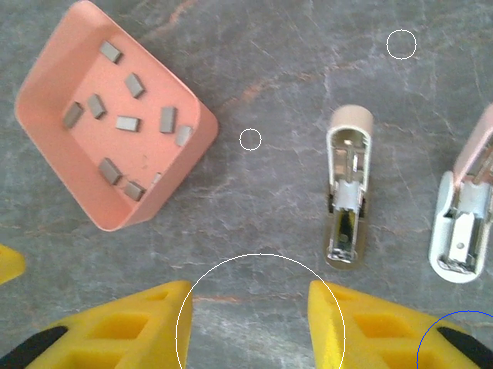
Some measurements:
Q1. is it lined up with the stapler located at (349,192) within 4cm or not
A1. no

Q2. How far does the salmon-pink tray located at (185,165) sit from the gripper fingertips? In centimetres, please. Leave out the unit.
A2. 16.2

